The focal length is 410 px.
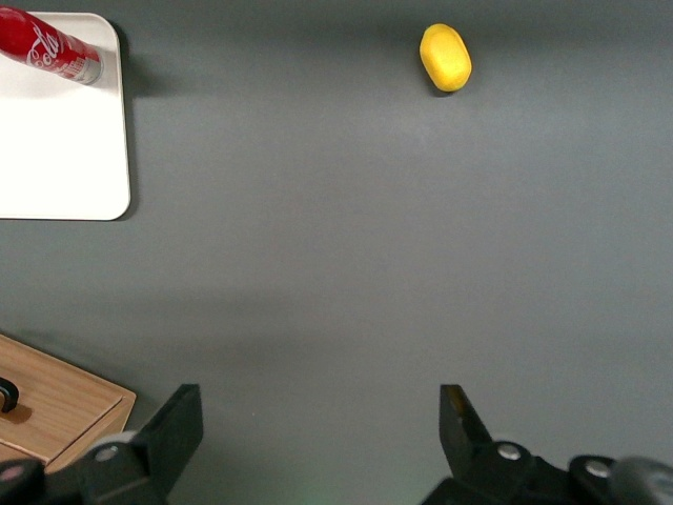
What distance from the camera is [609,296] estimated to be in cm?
59.2

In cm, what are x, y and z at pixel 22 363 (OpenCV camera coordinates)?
(-45.3, 15.7, 57.1)

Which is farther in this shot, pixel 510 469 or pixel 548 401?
pixel 548 401

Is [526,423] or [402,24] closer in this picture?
[402,24]

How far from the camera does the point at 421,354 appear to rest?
61.0 cm

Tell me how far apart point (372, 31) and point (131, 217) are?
0.419 m

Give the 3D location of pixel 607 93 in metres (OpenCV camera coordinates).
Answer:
(0.358, -0.216, 0.541)

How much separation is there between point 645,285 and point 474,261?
257 mm

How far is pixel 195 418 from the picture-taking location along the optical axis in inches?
5.44

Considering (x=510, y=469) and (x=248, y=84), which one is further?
(x=248, y=84)

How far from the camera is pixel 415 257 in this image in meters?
0.583

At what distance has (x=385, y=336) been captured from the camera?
60.5 centimetres

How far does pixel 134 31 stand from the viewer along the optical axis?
530 mm

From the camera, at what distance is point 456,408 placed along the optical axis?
119mm

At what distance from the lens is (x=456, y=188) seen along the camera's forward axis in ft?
1.853

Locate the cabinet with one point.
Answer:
(53, 410)

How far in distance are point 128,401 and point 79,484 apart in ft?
1.984

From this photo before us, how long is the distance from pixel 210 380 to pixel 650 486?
61.6 centimetres
